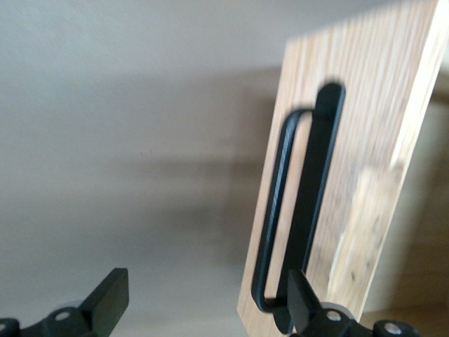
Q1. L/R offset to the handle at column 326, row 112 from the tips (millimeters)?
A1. Around 81 mm to the right.

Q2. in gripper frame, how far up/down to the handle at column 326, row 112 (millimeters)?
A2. You'd move 88 mm up.

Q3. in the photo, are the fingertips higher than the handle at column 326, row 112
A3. No.

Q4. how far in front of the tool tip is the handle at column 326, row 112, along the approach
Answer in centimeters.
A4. 3.8 cm more.

